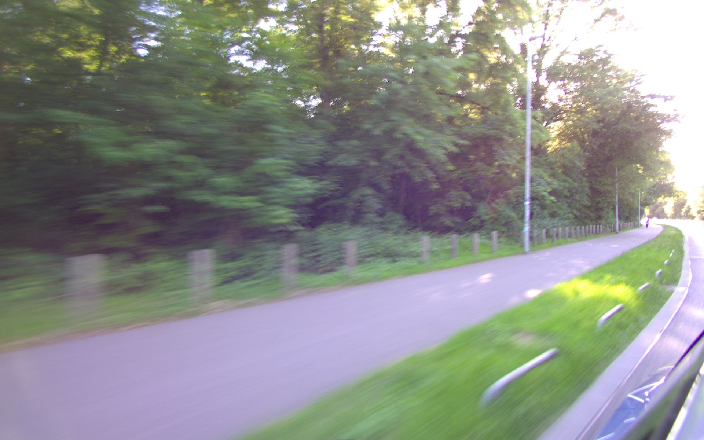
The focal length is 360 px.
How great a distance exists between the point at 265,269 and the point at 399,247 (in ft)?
17.8

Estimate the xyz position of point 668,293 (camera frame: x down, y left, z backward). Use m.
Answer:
(1.48, -6.31, -7.15)

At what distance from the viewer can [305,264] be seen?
8263 mm

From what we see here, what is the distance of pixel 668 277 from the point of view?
8.83 metres

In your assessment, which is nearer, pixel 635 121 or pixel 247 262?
pixel 247 262

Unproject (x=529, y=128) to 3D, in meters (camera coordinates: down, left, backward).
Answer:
(-4.20, -9.07, -18.14)

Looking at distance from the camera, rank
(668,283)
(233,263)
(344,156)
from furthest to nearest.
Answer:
(344,156), (668,283), (233,263)

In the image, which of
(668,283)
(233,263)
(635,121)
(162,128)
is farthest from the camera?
(635,121)

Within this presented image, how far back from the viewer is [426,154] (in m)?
11.4

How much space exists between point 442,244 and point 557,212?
16.9 metres

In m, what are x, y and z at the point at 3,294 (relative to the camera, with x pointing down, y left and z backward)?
(1.07, 4.86, -5.14)

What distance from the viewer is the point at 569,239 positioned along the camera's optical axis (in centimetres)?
2169

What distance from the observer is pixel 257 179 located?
27.1ft

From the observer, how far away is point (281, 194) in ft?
25.5

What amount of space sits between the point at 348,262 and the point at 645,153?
33.2 m

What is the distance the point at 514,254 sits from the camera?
47.1 feet

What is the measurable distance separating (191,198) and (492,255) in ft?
33.6

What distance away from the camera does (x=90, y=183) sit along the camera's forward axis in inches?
335

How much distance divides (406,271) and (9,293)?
7.66 metres

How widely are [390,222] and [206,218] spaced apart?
29.1ft

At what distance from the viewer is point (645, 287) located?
272 inches

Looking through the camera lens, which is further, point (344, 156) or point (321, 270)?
point (344, 156)
